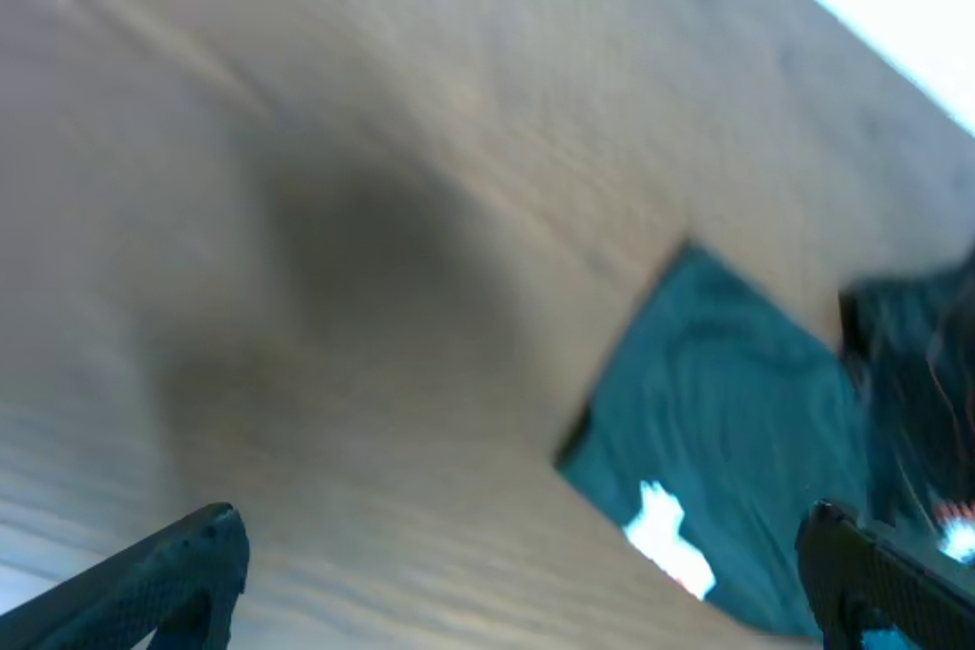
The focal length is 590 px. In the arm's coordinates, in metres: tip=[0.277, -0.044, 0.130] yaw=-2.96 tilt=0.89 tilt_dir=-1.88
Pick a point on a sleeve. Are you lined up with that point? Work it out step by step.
Sleeve: pixel (719, 416)
Going straight down, the gripper lands at: (321, 516)
Gap right in the image ~ 0.207 m
Gap up in the image ~ 0.053 m
Image right, in the arm's axes = (cos(yaw), sin(yaw)) = (cos(-2.96), sin(-2.96)) = (-0.984, -0.181)
Image up, in the arm's axes = (-sin(yaw), cos(yaw)) = (0.181, -0.984)
Move = gap right * image right + gap up * image up = 0.207 * (-0.984, -0.181) + 0.053 * (0.181, -0.984) = (-0.194, -0.090) m
Goal = tip + move = (0.277, -0.044) + (-0.194, -0.090) = (0.083, -0.134) m
Distance to move = sqrt((-0.194)**2 + (-0.090)**2) = 0.214 m
Lined up (within 0.02 m)? 0.214 >= 0.02, so no
